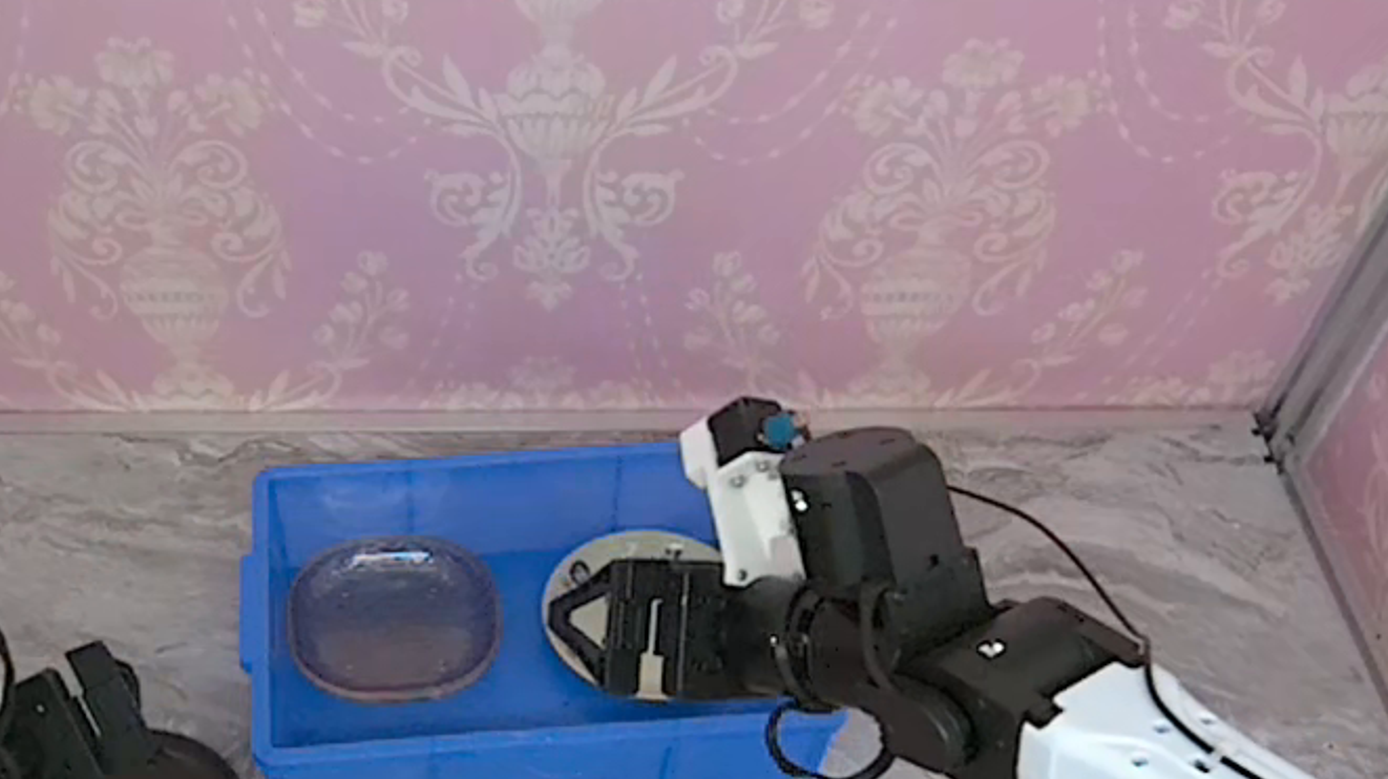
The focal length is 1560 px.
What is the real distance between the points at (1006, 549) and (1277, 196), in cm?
31.0
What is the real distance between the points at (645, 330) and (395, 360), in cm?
19.6
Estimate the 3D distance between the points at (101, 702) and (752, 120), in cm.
59.7
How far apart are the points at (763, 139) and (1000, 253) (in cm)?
21.4
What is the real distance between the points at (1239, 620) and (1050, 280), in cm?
28.4
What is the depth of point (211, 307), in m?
1.190
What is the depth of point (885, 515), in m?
0.642
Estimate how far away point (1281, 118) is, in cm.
106.3
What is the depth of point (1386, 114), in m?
1.061
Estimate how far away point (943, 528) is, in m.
0.655
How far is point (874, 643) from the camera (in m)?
0.646
